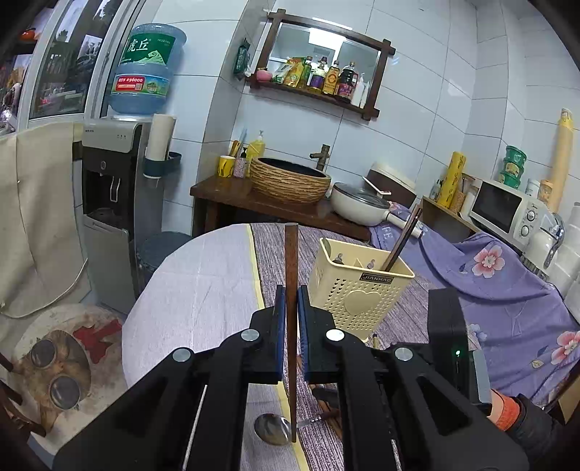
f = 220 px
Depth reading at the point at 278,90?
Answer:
roughly 1.07 metres
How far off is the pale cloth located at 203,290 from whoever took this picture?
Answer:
roughly 0.36 metres
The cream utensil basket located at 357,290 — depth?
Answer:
roughly 0.28 metres
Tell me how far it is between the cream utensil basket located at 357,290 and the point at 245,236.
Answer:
roughly 0.36 metres
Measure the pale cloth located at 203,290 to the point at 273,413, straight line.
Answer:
roughly 0.24 metres
